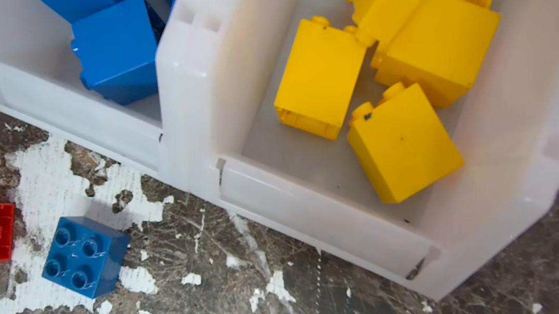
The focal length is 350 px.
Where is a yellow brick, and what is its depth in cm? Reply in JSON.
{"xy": [397, 138], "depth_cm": 15.1}
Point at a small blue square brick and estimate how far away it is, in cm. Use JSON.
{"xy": [88, 251], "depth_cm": 18.1}
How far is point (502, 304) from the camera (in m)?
0.175
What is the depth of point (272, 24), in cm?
15.9
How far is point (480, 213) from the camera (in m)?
0.121
